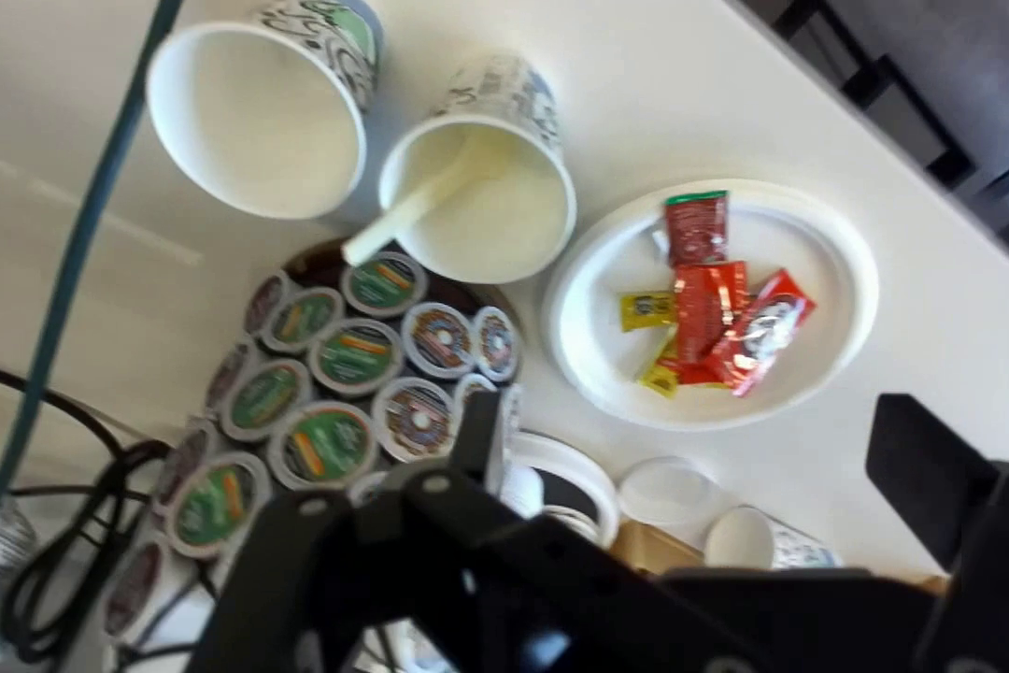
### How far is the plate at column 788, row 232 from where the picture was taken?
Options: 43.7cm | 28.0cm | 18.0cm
43.7cm

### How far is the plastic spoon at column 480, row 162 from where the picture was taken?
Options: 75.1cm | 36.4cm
36.4cm

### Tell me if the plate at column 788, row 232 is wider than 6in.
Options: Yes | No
Yes

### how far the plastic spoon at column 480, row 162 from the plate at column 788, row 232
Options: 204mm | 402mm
204mm

